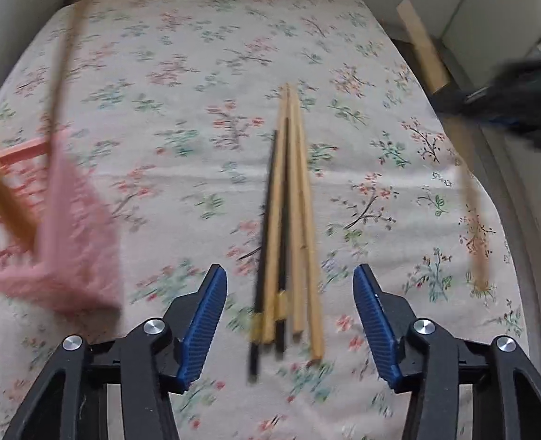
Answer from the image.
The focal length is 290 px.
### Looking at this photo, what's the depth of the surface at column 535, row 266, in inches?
21.3 inches.

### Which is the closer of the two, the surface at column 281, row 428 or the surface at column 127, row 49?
The surface at column 281, row 428.

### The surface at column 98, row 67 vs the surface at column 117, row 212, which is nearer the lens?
The surface at column 117, row 212.

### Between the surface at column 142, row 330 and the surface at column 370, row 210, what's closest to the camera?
The surface at column 142, row 330.

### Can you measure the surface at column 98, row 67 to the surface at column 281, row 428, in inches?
15.7 inches.

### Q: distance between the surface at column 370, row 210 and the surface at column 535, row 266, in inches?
28.4 inches.

